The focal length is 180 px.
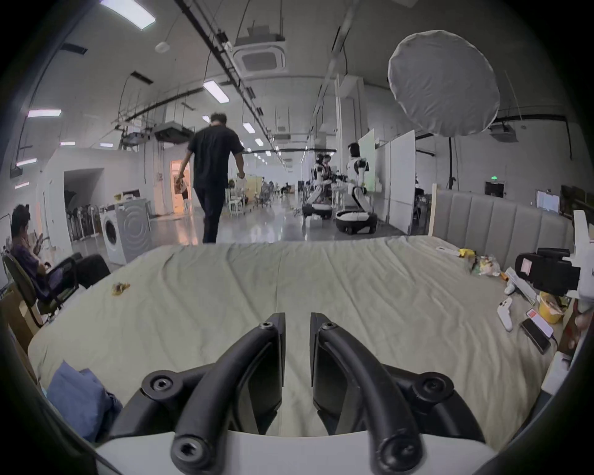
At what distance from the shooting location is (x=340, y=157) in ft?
17.501

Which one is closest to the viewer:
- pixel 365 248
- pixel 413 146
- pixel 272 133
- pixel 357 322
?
pixel 357 322

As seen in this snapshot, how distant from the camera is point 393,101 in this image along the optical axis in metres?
4.968

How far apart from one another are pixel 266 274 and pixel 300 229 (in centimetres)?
278.7

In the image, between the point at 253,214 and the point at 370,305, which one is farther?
the point at 253,214

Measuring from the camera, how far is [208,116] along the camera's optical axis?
5595 mm

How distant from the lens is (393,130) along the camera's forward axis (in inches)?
215.34

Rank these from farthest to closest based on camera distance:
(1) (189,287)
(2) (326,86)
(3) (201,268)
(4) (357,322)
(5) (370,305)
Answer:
(2) (326,86), (3) (201,268), (1) (189,287), (5) (370,305), (4) (357,322)

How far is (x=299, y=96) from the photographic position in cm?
540.1

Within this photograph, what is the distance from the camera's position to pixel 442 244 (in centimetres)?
86.3

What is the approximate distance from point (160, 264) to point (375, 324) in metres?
0.940

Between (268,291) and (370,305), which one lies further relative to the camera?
(268,291)

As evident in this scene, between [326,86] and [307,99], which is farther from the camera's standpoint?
[307,99]

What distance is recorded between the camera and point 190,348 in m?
0.296

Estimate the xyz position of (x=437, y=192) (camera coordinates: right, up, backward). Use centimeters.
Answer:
(99.0, 32.4, -96.3)

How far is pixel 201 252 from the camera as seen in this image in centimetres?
86.6

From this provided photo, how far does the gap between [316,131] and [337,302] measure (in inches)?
305.60

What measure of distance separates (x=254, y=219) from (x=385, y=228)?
3230mm

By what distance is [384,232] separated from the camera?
295.7cm

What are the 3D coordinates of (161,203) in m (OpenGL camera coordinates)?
(-5.568, 1.407, -5.734)

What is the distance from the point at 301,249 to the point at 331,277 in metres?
0.325

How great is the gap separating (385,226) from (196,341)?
12.061ft

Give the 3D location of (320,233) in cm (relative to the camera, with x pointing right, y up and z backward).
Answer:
(41.4, 8.2, -309.0)
